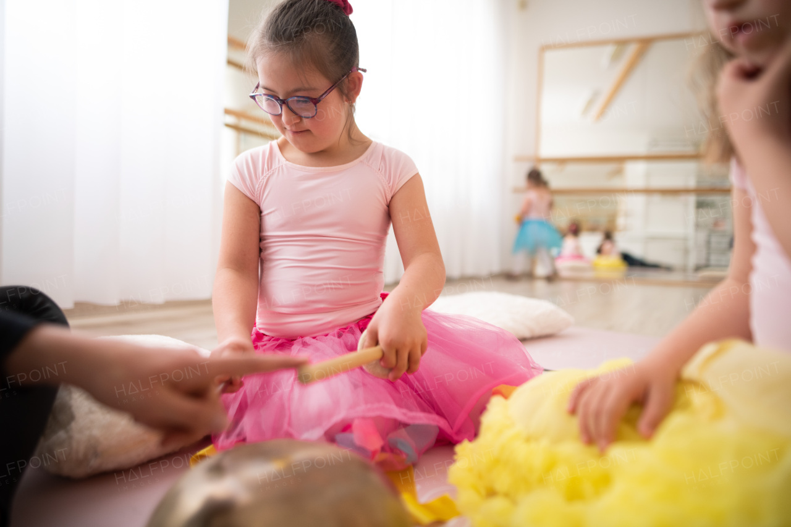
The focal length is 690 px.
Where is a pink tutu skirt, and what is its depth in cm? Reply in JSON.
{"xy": [379, 400], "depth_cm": 93.7}
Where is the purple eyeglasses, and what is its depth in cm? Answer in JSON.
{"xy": [294, 101], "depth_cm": 105.6}
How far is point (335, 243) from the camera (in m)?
1.154
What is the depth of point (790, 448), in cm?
57.7
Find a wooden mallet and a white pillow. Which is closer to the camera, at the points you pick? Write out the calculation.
Wooden mallet: pixel (338, 365), depth ≈ 76.9 cm
White pillow: pixel (99, 428), depth ≈ 94.0 cm
Compare the depths: 76.9 < 94.0
Closer to the camera: wooden mallet
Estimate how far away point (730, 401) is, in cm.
61.3
